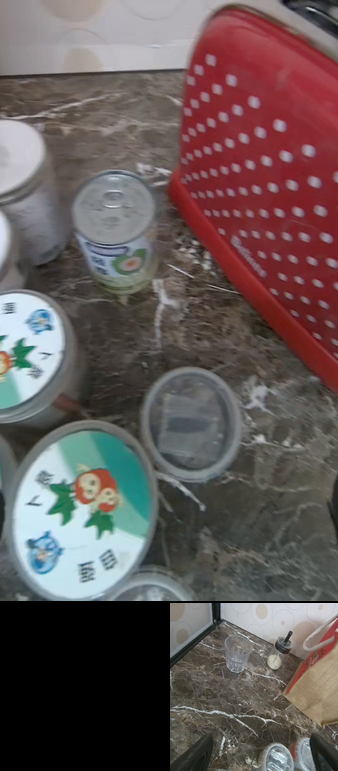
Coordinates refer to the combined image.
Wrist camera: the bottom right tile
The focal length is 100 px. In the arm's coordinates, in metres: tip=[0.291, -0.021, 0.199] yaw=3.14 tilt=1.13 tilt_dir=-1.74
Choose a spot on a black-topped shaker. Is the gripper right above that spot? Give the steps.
Black-topped shaker: pixel (279, 654)
Going straight down, the gripper lands at: (235, 752)
Gap right in the picture ≈ 0.109 m
Gap up in the picture ≈ 0.282 m
Picture right, in the arm's axes = (cos(yaw), sin(yaw)) = (cos(3.14), sin(3.14)) = (-1.000, 0.002)
Picture up, in the arm's axes = (-sin(yaw), cos(yaw)) = (-0.002, -1.000)
Move = gap right * picture right + gap up * picture up = 0.109 * (-1.000, 0.002) + 0.282 * (-0.002, -1.000) = (-0.110, -0.282) m
Goal = tip + move = (0.291, -0.021) + (-0.110, -0.282) = (0.181, -0.303) m
Distance to move = sqrt((-0.110)^2 + (-0.282)^2) = 0.303 m
Lined up (within 0.02 m)? 0.303 >= 0.02, so no
